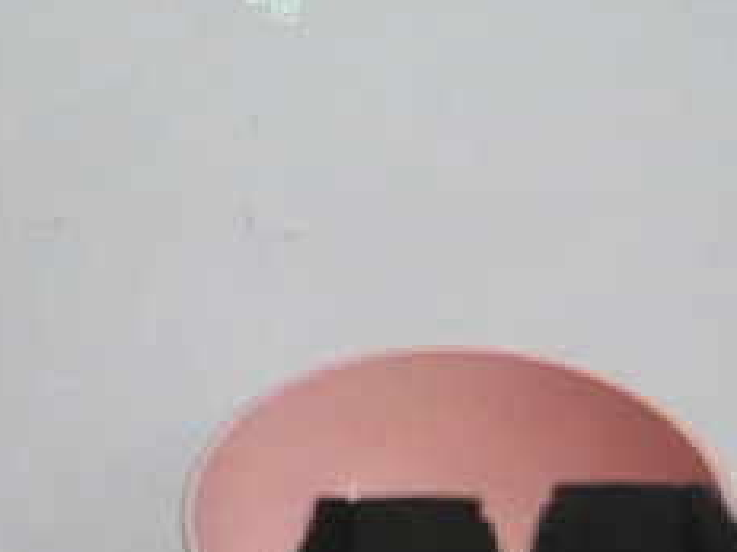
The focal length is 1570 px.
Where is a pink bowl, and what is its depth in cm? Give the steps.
Pixel: (499, 425)
Endpoints: (186, 531), (683, 428)
Span in pixels = √((683 − 186)² + (531 − 428)²) = 508 px
Real span ≈ 13.2 cm
Distance from the camera = focal length × real span ÷ span in pixels = 1570 × 13.2 ÷ 508 = 40.8 cm
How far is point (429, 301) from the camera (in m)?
0.584
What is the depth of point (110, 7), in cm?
83.3
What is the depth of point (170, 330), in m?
0.555
